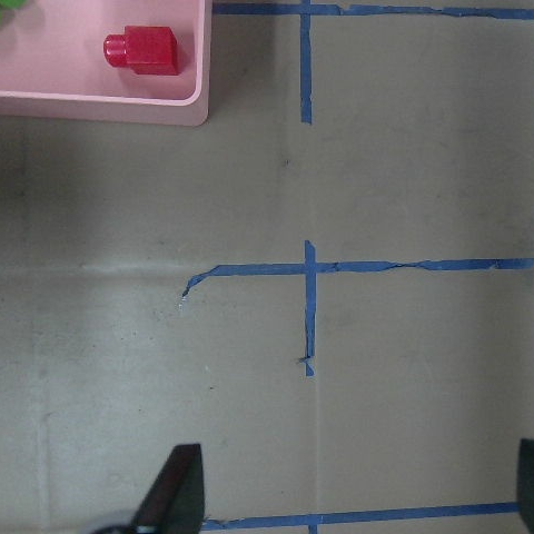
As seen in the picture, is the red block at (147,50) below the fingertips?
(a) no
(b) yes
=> (a)
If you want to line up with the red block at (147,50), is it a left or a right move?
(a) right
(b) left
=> (b)
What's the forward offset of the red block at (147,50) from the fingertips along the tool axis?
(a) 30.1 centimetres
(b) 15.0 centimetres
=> (a)
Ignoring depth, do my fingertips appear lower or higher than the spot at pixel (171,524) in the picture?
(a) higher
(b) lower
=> (a)
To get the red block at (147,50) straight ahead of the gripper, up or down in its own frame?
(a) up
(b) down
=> (a)
